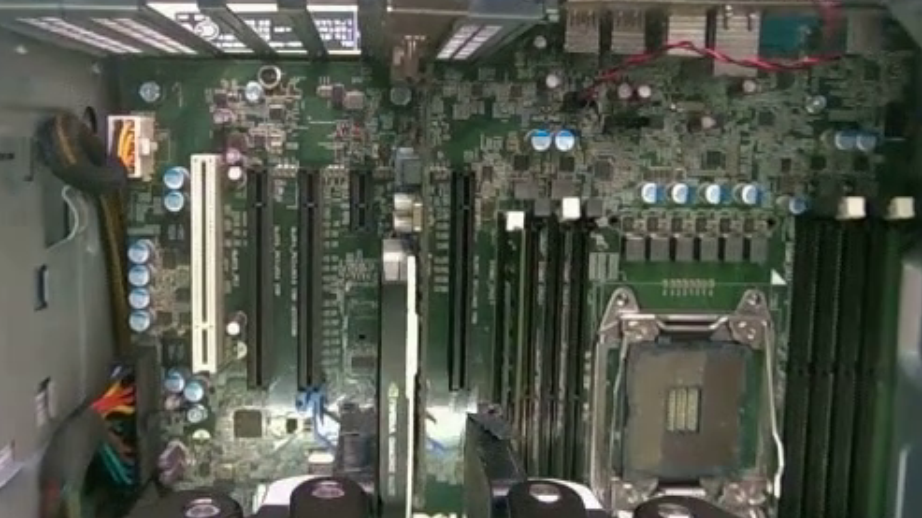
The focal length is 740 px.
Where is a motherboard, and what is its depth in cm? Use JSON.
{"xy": [573, 242], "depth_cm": 30.0}
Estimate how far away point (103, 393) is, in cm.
26.6
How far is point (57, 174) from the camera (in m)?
0.234
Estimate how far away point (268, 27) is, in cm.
22.2
